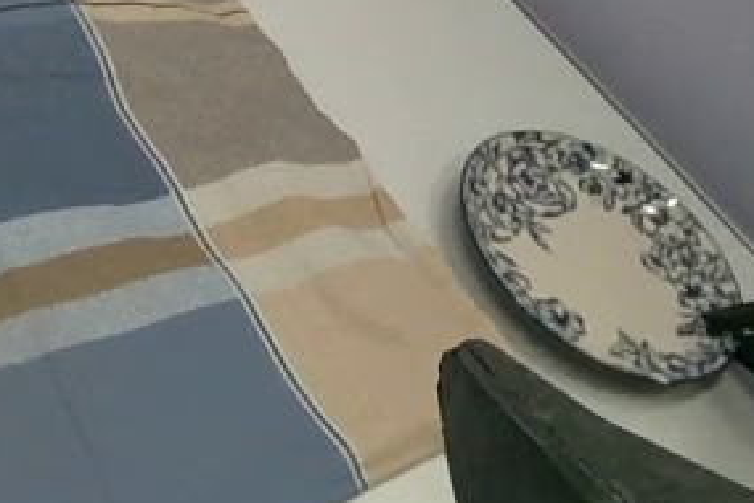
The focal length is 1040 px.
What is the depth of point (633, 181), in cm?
76.9
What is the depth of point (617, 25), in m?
0.92
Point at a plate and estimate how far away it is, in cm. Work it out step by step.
Pixel: (586, 239)
Opposite edges: (470, 156), (730, 351)
Size in the image = √((730 - 470)² + (351 - 156)²) = 325 px
Real size ≈ 21.5 cm
Depth = focal length · real size / size in the image = 1040 · 21.5 / 325 = 68.8 cm
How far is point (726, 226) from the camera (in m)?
0.82
